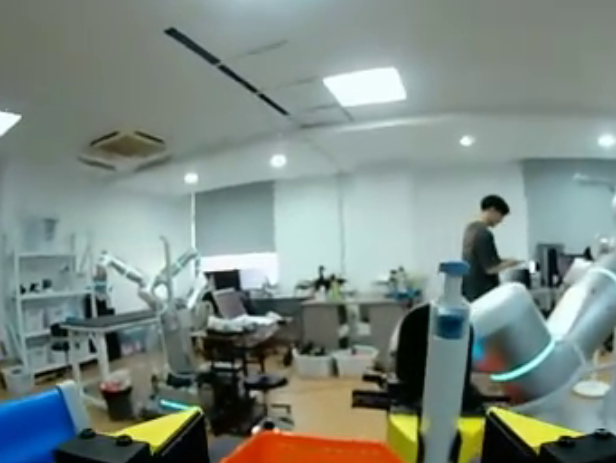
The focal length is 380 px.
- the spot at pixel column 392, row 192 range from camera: 17 feet
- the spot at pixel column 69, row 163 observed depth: 14 feet
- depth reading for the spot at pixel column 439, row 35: 7 feet
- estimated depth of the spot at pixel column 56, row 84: 8 feet
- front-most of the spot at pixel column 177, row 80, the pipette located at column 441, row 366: the pipette located at column 441, row 366
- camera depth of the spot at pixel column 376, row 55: 9 feet
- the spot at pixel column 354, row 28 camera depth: 7 feet
